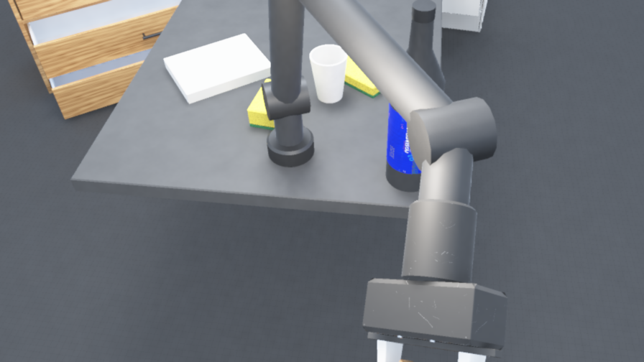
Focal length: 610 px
Looking at this photo, what's the depth of the spot at pixel <287, 151>?
1. 113.0 inches
2. 38.5 inches
3. 66.0 inches
4. 193.6 inches
Answer: 2
the box at <218, 67> vs the spot at pixel <300, 94>, which is further away
1. the spot at pixel <300, 94>
2. the box at <218, 67>
Answer: 2
Give me the range from the camera to the spot at pixel <600, 50>.
1. 337.1 inches
2. 634.3 inches
3. 95.2 inches
4. 179.2 inches
Answer: 3
how far away is the cup at <328, 74> from the camera in this shot
1. 80.7 inches
2. 11.3 inches
3. 41.9 inches
4. 21.7 inches
Answer: 3
